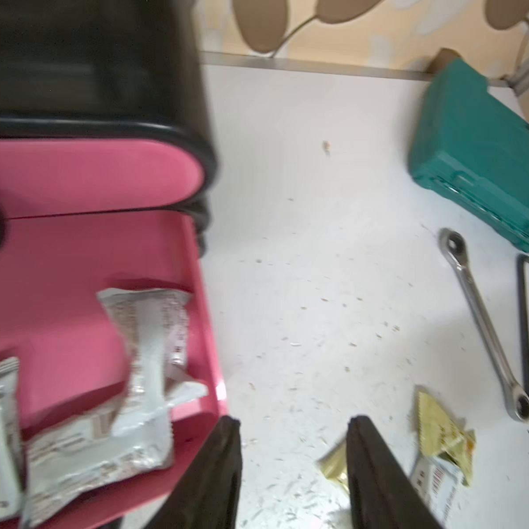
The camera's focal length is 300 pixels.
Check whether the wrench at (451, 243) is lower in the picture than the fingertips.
No
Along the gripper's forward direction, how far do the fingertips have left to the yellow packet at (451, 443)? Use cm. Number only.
11.8
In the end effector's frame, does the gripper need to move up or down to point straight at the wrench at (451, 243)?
down
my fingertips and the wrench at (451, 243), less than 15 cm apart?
No
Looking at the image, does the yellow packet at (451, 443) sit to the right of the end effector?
Yes
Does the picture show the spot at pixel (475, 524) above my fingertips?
No
